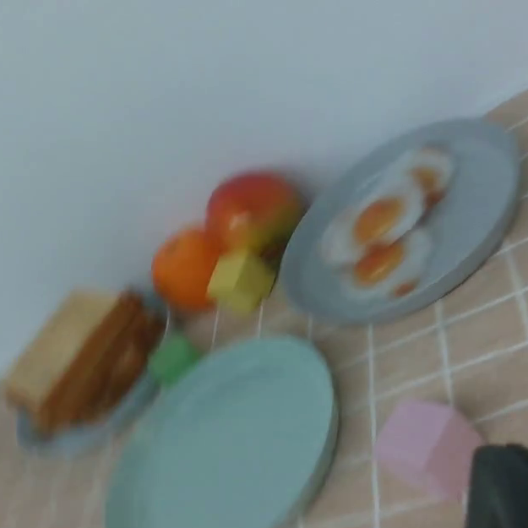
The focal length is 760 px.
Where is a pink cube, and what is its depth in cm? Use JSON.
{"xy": [428, 442], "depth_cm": 37.4}
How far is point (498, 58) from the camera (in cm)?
55.3
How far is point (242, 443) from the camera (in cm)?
49.6
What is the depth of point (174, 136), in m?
0.633
